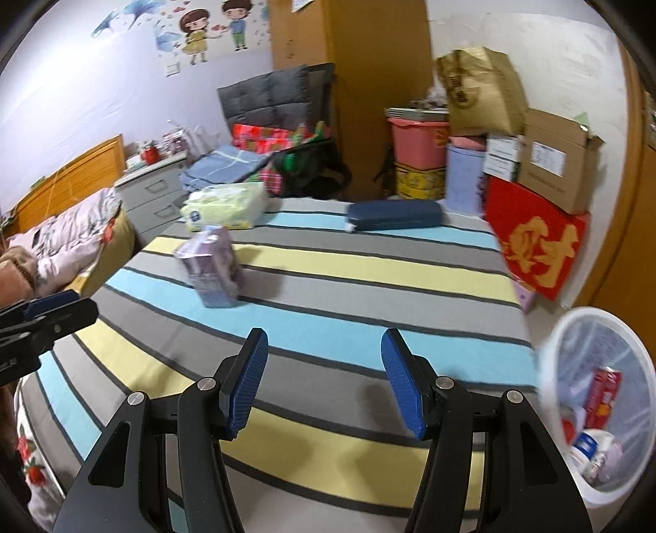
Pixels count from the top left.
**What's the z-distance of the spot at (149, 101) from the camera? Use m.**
0.996 m

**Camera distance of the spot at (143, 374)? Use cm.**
18.3 cm

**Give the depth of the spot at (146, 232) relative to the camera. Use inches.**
40.6 in

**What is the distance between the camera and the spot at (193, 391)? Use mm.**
69 mm

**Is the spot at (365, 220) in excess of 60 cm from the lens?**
Nope

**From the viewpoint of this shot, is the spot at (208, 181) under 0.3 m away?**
Nope

